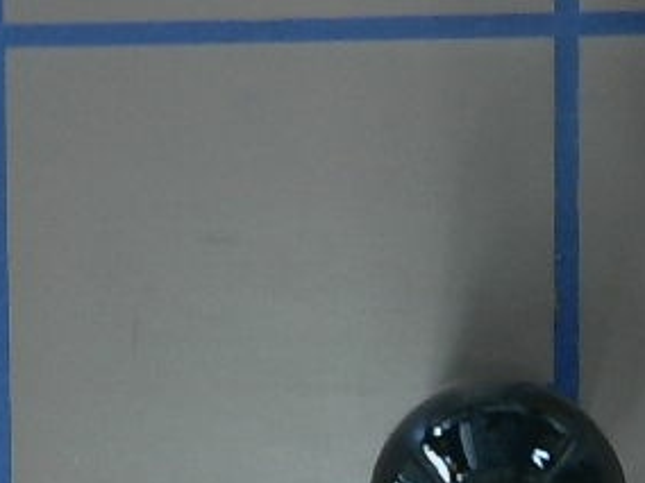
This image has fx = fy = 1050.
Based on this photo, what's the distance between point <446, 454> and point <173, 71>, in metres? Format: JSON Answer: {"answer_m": 0.243}
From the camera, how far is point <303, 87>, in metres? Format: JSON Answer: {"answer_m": 0.447}
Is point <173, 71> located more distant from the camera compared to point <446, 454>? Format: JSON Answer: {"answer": true}
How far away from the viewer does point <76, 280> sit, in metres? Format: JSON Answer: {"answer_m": 0.458}
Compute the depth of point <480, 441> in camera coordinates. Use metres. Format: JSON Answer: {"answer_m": 0.270}
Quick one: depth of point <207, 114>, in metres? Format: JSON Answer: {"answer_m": 0.453}
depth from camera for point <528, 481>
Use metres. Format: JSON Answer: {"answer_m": 0.257}
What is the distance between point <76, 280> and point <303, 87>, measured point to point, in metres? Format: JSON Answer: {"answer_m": 0.125}
